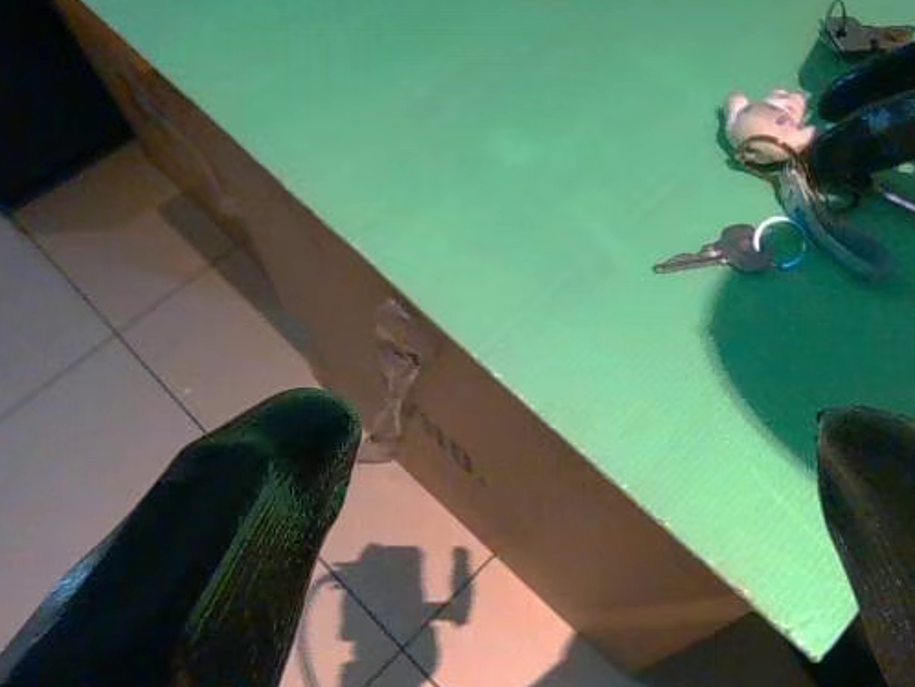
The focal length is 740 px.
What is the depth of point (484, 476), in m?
0.494
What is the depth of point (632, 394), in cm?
30.2
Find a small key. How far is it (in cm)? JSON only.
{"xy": [732, 250], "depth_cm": 32.6}
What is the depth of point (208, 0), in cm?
38.2
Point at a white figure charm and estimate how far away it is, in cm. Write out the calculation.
Position in the image: (776, 120)
Opposite edges: (725, 131), (806, 124)
Span in the image = sqrt((806 - 725)**2 + (131 - 124)**2) = 81 px
True span ~ 3.6 cm
Distance from the camera = focal length * true span / span in the image = 740 * 3.6 / 81 = 32.9 cm
